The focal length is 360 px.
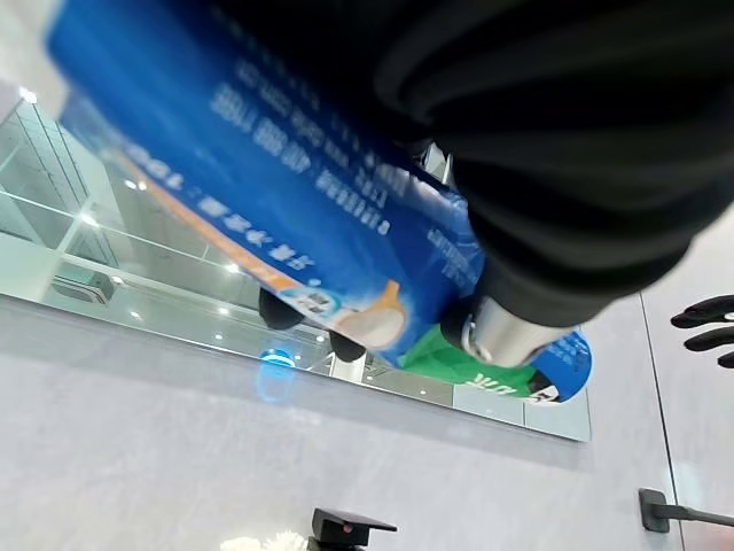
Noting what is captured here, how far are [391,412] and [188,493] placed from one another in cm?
21.3

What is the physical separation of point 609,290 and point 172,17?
0.290 ft

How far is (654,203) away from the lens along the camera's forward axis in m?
0.051

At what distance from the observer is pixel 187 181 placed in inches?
2.98

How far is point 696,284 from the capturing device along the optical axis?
83.7 centimetres

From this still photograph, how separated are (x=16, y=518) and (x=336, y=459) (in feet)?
0.819

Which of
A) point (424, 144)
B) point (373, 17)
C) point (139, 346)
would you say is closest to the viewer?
point (373, 17)

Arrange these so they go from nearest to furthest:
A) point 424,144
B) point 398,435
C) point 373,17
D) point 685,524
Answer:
point 373,17 → point 424,144 → point 398,435 → point 685,524

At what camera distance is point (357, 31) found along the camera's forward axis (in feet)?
0.192

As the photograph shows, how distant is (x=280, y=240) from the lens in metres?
0.088

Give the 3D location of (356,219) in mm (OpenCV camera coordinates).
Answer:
(-5, -20, 91)

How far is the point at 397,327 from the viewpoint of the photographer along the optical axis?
0.379 ft

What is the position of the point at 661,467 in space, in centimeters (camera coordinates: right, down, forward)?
(44.9, 26.6, 55.1)

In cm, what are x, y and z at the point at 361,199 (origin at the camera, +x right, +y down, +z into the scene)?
(-0.3, -2.5, 8.9)

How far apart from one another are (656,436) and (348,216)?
71.7cm

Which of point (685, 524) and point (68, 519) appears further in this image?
point (685, 524)

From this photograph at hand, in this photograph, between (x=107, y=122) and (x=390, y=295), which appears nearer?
(x=107, y=122)

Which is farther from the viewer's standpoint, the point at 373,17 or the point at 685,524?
the point at 685,524

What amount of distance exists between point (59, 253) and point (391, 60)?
390 millimetres

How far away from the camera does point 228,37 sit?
0.062 metres

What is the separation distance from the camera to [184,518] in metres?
0.295

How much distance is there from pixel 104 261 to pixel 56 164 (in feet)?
0.369

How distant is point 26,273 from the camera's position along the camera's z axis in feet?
0.994
